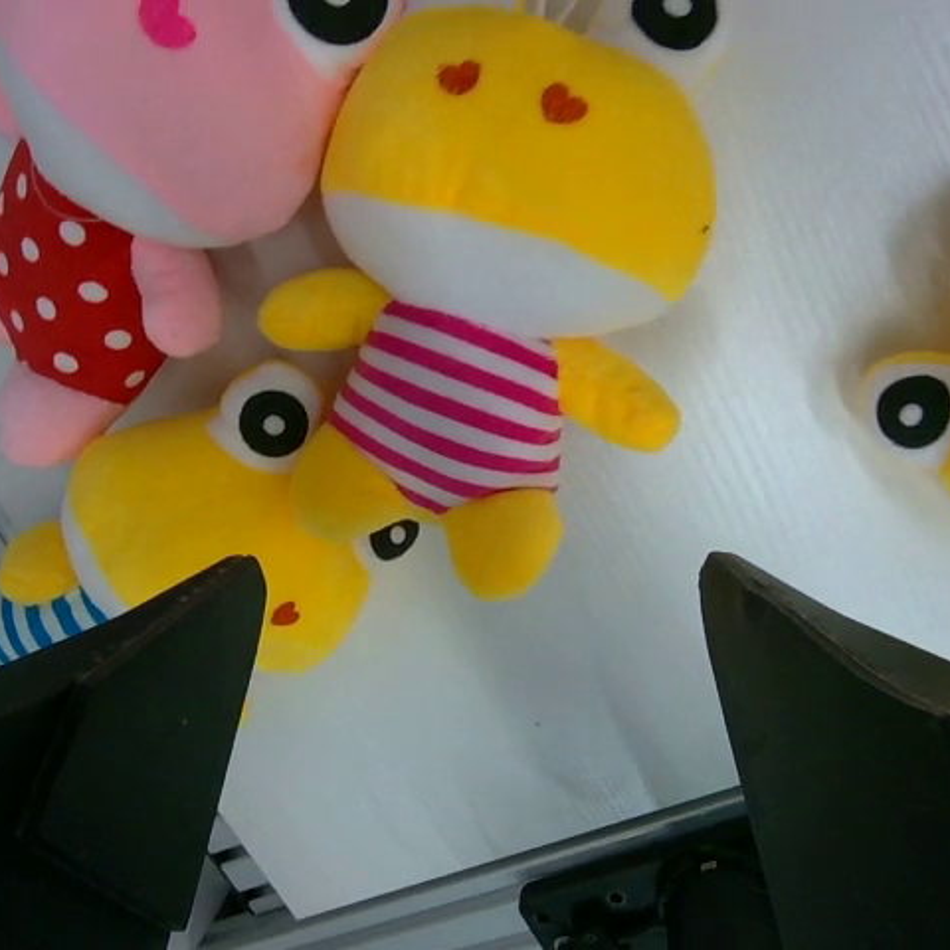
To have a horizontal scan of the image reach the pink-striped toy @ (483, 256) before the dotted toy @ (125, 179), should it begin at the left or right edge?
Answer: right
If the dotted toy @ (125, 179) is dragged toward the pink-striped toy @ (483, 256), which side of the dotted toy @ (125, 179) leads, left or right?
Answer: right
